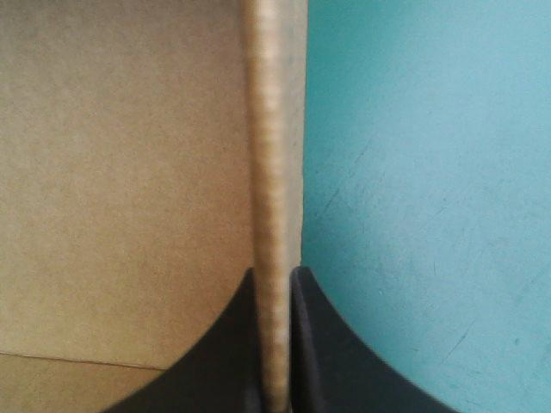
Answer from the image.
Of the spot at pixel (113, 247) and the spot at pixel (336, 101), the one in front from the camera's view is the spot at pixel (113, 247).
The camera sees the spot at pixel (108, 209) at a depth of 7 inches.
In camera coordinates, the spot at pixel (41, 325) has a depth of 8 inches.
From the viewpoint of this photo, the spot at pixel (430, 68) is 15 inches away.
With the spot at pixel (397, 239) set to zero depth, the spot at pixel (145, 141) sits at -8 inches.
